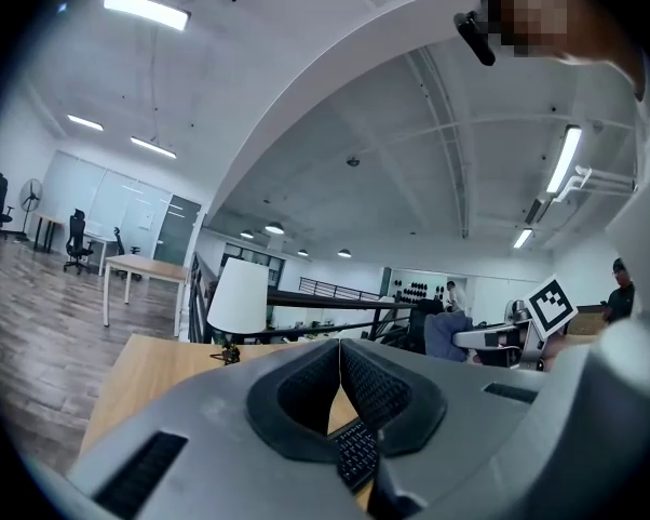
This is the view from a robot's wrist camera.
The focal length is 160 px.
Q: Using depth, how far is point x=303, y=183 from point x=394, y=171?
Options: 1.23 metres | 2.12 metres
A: 2.12 metres
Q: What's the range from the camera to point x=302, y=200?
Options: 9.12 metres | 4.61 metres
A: 4.61 metres
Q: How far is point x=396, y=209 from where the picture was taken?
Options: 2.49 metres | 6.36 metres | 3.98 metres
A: 3.98 metres
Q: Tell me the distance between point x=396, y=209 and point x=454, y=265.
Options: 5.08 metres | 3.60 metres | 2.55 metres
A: 2.55 metres
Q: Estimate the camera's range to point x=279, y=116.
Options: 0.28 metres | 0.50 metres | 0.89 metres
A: 0.89 metres
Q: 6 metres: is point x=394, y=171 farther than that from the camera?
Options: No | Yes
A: No
